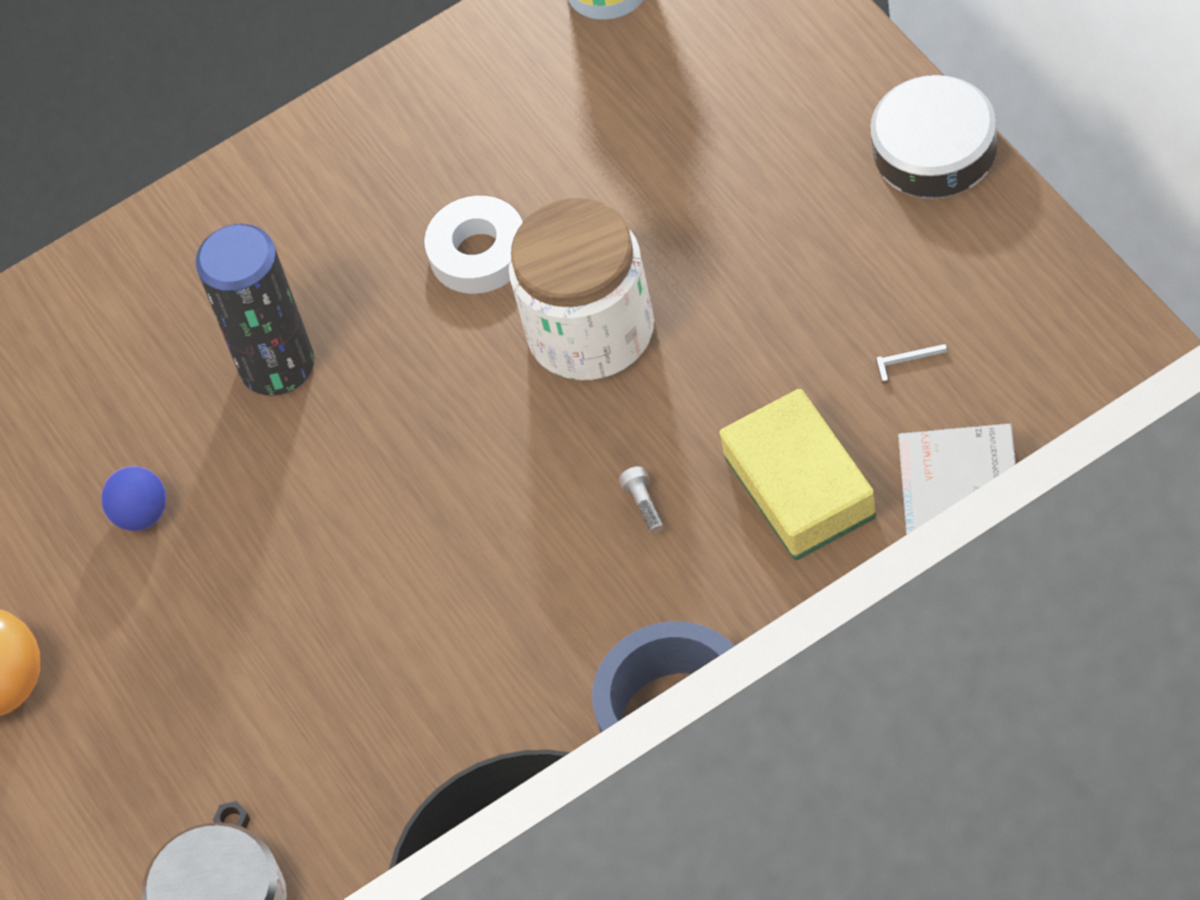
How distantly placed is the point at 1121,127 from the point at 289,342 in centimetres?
66.5

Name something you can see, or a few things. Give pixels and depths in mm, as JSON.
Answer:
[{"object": "can", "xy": [255, 309], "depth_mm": 2227}]

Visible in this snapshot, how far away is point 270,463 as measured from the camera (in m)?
2.288

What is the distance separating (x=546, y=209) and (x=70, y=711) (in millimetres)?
451

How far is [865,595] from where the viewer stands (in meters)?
1.555

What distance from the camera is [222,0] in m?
3.676

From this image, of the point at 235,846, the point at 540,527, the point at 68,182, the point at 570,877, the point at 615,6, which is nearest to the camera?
the point at 570,877

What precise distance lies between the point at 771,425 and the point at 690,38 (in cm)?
36.0

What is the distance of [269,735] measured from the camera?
217.6 cm

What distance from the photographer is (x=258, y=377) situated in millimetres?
2294

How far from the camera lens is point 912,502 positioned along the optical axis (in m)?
2.170

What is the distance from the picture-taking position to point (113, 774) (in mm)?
2177

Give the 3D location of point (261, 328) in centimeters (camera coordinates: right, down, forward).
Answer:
(-22.3, -8.0, 224.6)

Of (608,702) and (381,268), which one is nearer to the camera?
(608,702)

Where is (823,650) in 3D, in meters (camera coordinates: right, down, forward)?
(0.102, 0.092, 1.557)

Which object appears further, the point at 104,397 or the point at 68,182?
the point at 68,182

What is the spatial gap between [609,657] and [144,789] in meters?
0.312

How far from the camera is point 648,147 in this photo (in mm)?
2386
